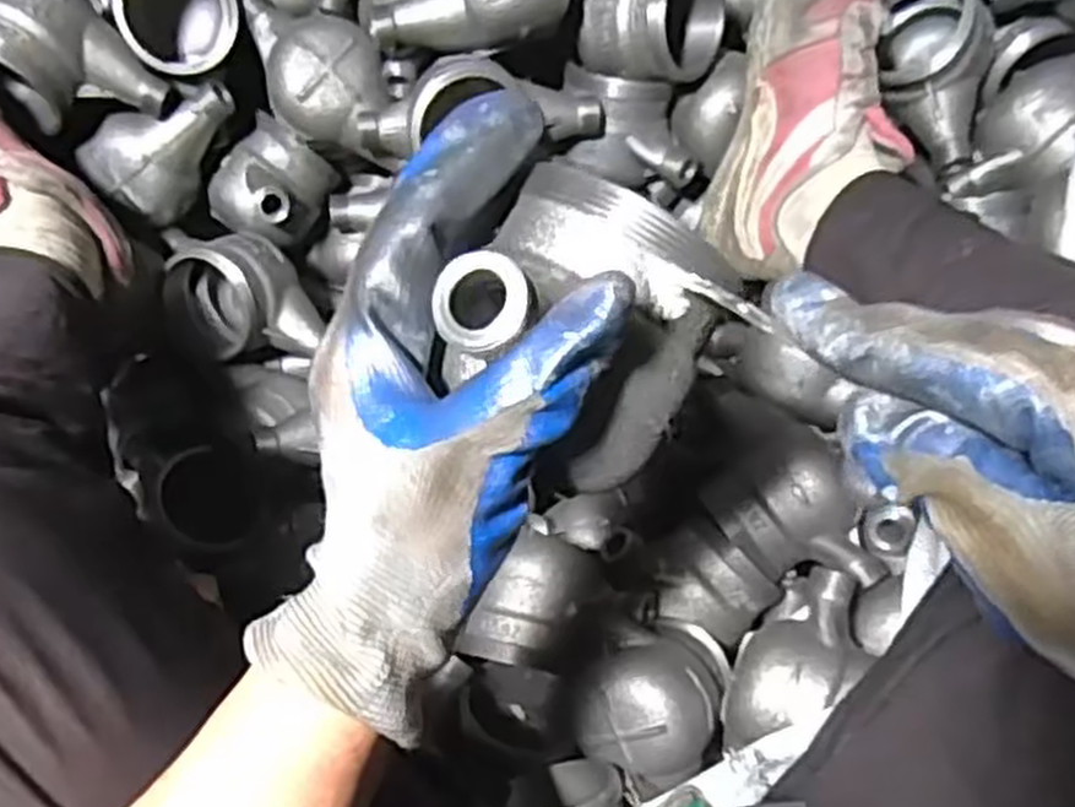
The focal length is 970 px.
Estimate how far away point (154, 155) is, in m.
0.661
